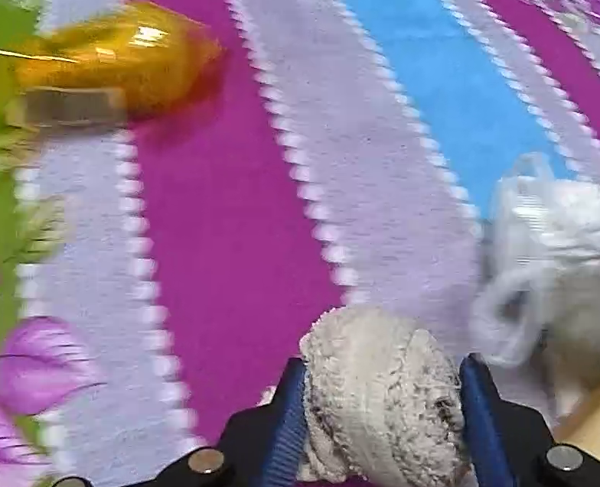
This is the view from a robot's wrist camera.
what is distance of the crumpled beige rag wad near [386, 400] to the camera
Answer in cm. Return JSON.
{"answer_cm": 10.0}

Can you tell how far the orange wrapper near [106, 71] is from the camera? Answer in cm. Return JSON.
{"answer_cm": 16.2}

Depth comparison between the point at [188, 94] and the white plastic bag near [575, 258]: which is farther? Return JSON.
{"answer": "point at [188, 94]"}

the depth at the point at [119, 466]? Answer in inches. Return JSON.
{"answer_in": 4.9}

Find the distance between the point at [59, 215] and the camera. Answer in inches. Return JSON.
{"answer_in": 6.4}

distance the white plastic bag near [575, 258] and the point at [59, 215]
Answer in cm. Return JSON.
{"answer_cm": 17.4}

